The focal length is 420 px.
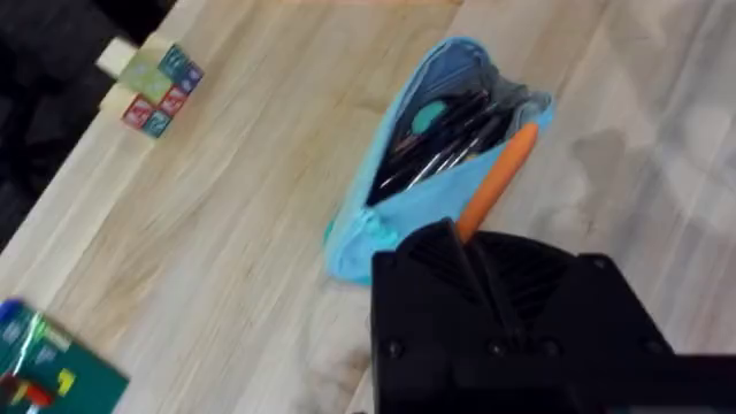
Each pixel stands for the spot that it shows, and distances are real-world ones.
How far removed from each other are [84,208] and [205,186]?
13.9 centimetres

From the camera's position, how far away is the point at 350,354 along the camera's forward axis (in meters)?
0.383

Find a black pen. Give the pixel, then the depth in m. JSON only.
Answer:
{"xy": [443, 146], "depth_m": 0.389}

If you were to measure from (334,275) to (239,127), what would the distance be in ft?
0.653

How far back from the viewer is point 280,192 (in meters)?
0.437

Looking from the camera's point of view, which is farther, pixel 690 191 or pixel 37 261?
pixel 37 261

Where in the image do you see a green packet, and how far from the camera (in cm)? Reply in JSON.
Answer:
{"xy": [45, 374], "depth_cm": 40.9}

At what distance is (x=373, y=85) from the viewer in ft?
1.512

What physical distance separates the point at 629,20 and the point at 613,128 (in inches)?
5.17

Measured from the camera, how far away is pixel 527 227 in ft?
1.305

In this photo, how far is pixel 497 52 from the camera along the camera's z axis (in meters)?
0.455

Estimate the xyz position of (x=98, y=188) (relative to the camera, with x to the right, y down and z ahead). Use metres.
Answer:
(-0.296, -0.026, 0.466)

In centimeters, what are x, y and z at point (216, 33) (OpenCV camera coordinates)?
(-17.9, -21.4, 50.7)

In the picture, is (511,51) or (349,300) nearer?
(349,300)

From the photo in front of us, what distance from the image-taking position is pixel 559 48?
1.469 feet

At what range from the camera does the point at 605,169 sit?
15.94 inches

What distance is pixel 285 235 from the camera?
1.389 ft

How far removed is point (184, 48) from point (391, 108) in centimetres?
31.3

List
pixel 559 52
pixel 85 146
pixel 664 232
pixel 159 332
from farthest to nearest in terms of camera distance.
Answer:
pixel 85 146, pixel 559 52, pixel 159 332, pixel 664 232

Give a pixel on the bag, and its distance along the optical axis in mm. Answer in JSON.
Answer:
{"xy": [391, 219], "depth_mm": 331}
